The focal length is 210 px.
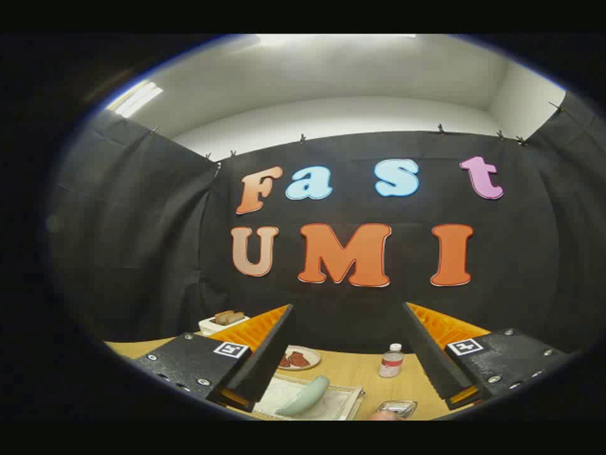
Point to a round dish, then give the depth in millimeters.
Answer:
[298, 357], 625 millimeters

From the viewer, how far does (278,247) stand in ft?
2.836

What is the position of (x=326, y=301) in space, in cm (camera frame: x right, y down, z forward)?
(8.1, 31.8, 72.7)

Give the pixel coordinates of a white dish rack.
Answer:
(337, 400)

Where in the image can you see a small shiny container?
(398,406)

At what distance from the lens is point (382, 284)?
2.143ft

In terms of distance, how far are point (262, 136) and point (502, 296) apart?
164.9 cm

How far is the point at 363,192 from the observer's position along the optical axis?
2.474ft

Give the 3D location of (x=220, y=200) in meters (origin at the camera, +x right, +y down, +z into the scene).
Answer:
(-0.462, -0.170, 1.082)

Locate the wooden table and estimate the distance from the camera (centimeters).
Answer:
(368,373), 49.5 centimeters

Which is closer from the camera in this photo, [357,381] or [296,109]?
[357,381]

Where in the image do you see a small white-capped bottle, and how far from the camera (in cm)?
(392,361), 44.9 cm

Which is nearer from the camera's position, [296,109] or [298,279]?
[298,279]

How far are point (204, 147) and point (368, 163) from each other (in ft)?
4.643

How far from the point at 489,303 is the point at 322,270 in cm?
66.2

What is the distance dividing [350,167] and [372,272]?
484 millimetres

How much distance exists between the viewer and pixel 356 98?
44.88 inches

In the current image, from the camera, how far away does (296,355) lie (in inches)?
25.25

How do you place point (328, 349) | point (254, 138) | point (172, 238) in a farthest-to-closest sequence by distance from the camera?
point (254, 138), point (172, 238), point (328, 349)

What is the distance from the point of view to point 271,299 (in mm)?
840

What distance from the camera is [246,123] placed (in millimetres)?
1388

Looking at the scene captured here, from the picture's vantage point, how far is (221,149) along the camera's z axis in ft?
4.597
